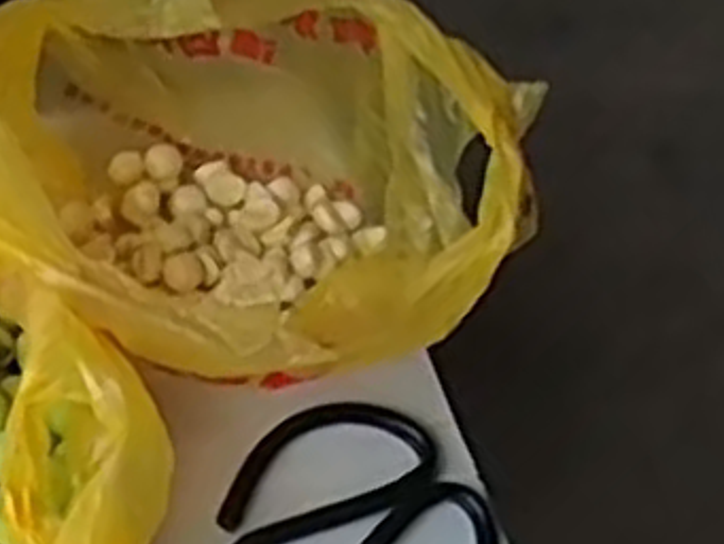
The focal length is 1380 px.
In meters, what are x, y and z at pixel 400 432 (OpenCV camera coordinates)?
(0.015, 0.066, 0.575)

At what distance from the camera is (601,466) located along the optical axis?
104.7cm

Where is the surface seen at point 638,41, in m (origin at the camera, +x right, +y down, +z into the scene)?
(0.248, -0.210, 1.305)

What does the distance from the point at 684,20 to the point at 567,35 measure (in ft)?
0.338

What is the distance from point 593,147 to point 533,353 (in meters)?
0.240

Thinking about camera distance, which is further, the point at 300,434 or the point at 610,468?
the point at 610,468

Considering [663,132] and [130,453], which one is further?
[663,132]

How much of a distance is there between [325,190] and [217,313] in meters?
0.176

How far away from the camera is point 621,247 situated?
3.761ft

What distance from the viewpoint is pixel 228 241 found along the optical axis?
59.1 centimetres

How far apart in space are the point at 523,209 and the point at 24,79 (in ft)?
0.719

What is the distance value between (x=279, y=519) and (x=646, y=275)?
66.5 cm

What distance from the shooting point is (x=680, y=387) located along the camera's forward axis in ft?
3.569

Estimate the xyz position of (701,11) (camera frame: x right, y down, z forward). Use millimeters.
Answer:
(306, -238, 1314)

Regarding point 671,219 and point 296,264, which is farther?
point 671,219

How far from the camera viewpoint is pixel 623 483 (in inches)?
41.10

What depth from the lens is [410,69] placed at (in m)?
0.504

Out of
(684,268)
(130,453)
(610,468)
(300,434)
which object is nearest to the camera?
(130,453)

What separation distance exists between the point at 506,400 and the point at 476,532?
50.0 cm

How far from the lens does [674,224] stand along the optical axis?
120.4 cm

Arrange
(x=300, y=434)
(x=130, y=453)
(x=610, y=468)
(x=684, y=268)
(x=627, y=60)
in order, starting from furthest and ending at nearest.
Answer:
1. (x=627, y=60)
2. (x=684, y=268)
3. (x=610, y=468)
4. (x=300, y=434)
5. (x=130, y=453)

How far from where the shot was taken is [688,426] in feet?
3.506

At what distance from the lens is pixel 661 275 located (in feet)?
3.790
